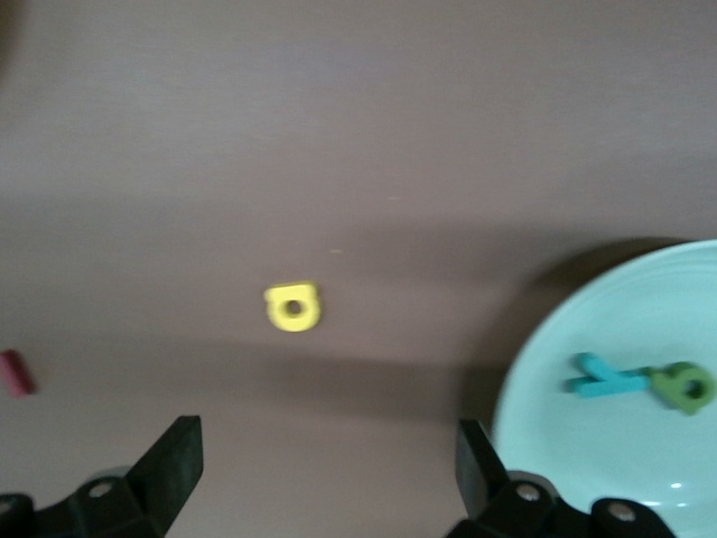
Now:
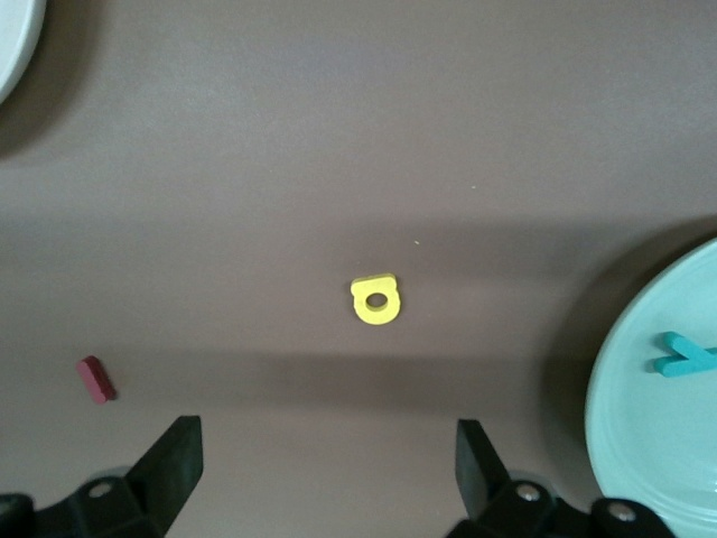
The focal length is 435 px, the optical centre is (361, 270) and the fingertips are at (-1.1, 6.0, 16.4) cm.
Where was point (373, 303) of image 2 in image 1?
[292, 309]
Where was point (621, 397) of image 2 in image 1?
[534, 415]
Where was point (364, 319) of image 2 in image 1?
[282, 326]
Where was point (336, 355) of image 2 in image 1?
[254, 359]
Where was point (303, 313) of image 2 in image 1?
[221, 316]
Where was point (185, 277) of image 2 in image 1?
[106, 273]
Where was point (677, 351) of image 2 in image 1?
[591, 373]
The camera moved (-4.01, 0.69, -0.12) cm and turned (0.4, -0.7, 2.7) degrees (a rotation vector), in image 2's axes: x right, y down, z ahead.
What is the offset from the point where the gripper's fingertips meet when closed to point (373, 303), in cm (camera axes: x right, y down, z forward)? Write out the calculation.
In image 1: (292, 309)
Lens distortion: small
Without the rotation = (292, 309) rotated by (-0.4, 0.7, -2.7) degrees = (299, 315)
Disparity in x = 299 - 373 = -74 px
Pixels from centre = 299 - 361 = -62 px
Depth = (focal length · move right - pixels from centre · move ahead) / disparity = (435 · (-4.01) - (-62) · (-0.12)) / (-74) = (-1744.35 - 7.44) / (-74) = -1751.79 / (-74) = 23.7 cm
Right of the camera = (x - centre x) · depth / focal length = (373 - 361) · 23.7 / 435 = 0.7 cm
Down from the camera = (y - centre y) · depth / focal length = (303 - 270) · 23.7 / 435 = 1.8 cm
From the fingertips = (right, down, depth) - fingertips = (0.7, 1.8, 23.7) - (-1.1, 6.0, 16.4) = (1.8, -4.2, 7.3) cm
Between the fingers? no
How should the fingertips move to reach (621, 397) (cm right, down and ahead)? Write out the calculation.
In image 1: (534, 415)
Lens distortion: small
Without the rotation = (534, 415) rotated by (-0.4, 0.7, -2.7) degrees = (547, 411)
Disparity in x = 547 - 621 = -74 px
Pixels from centre = 547 - 361 = 186 px
Depth = (focal length · move right - pixels from centre · move ahead) / disparity = (435 · (-4.01) - 186 · (-0.12)) / (-74) = (-1744.35 - (-22.32)) / (-74) = -1722.03 / (-74) = 23.3 cm
Right of the camera = (x - centre x) · depth / focal length = (621 - 361) · 23.3 / 435 = 13.9 cm
Down from the camera = (y - centre y) · depth / focal length = (397 - 270) · 23.3 / 435 = 6.8 cm
From the fingertips = (right, down, depth) - fingertips = (13.9, 6.8, 23.3) - (-1.1, 6.0, 16.4) = (15.0, 0.8, 6.9) cm
Between the fingers? no
